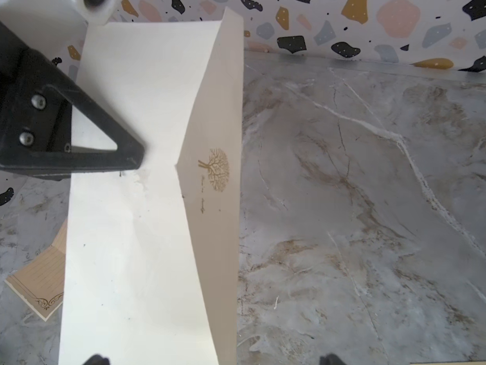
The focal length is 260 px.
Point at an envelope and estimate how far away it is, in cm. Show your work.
Position in the image: (149, 309)
Opposite edges: (71, 184), (239, 195)
Size in pixels = √((239 - 71)² + (195 - 184)²) = 168 px
Physical size ≈ 11.1 cm
Distance = focal length · physical size / size in pixels = 260 · 11.1 / 168 = 17.2 cm
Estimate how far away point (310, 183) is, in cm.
40.6
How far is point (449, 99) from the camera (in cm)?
38.8
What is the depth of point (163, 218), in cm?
16.1
